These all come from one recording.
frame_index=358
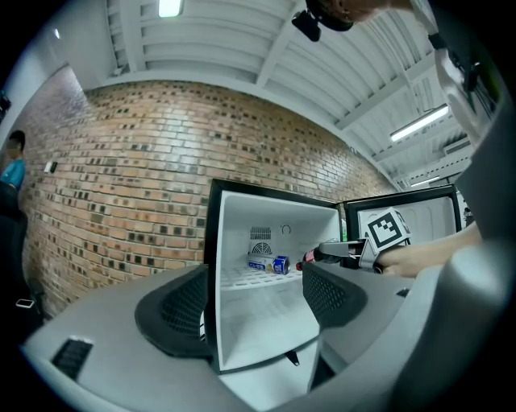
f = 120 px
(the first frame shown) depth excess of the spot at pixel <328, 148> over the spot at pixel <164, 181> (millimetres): 729
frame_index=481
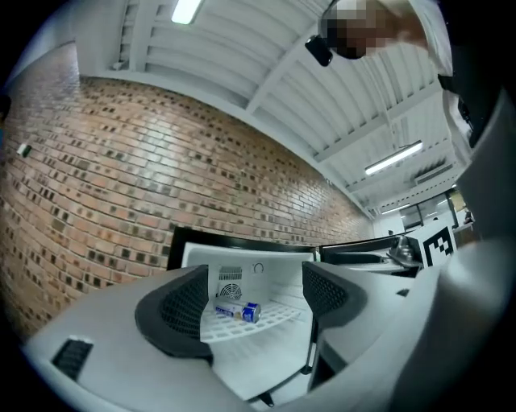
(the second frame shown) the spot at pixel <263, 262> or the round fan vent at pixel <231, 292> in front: round fan vent at pixel <231, 292>
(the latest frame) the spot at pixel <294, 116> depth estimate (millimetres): 1534
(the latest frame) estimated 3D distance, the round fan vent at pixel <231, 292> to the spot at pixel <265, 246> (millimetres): 254
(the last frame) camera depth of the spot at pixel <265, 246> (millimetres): 269
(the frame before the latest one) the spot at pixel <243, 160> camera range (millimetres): 834
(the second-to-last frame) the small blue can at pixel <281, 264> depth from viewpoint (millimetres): 318
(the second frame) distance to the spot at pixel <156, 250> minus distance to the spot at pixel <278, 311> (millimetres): 159
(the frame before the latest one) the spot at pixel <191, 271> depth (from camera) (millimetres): 71
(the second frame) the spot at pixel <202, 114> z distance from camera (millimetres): 922
